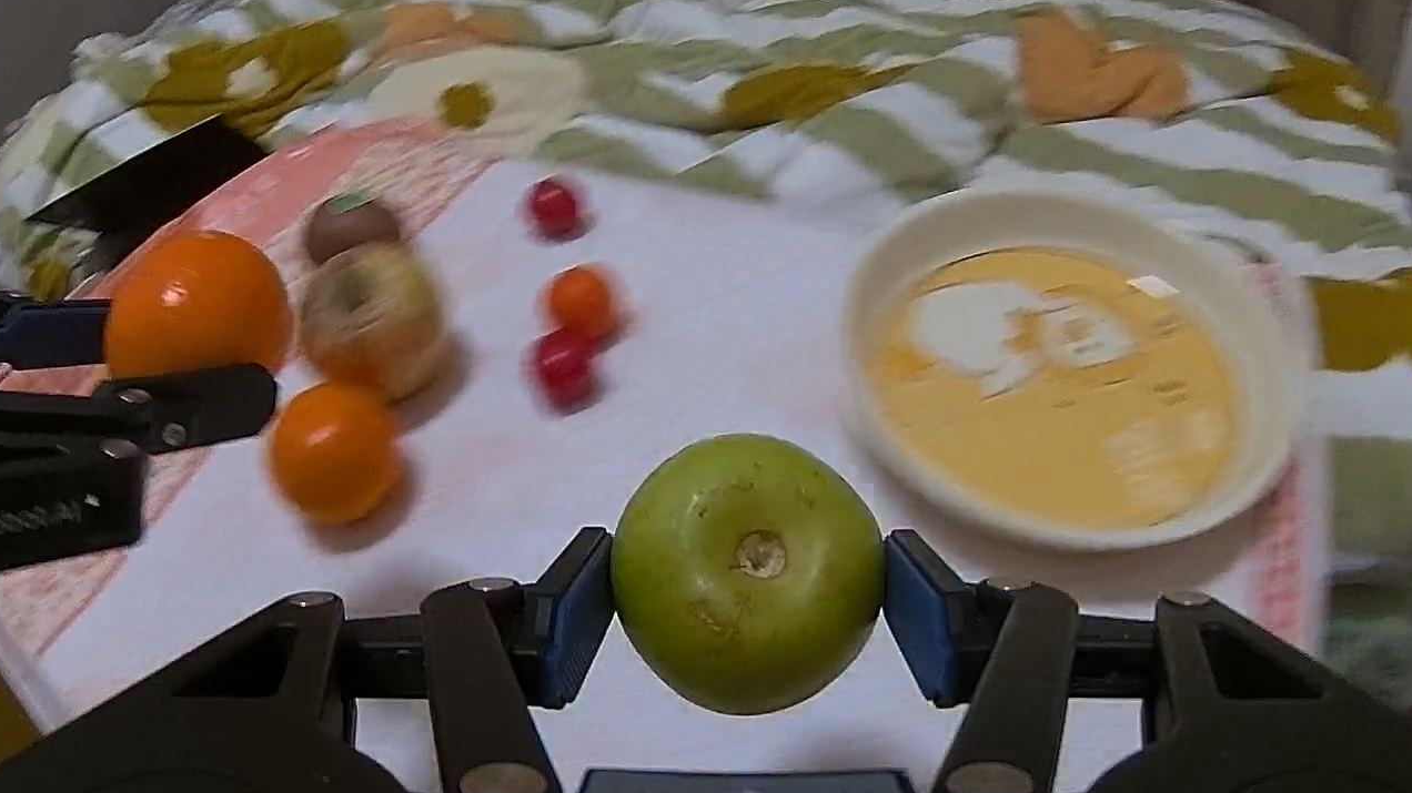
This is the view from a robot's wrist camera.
In the actual world, the striped quilt at (802, 54) is how far from the green apple at (746, 566)?
A. 19 inches
B. 36 inches
B
Is the small orange fruit at (580, 301)'s width bigger than 0.7 inches?
A. No
B. Yes
B
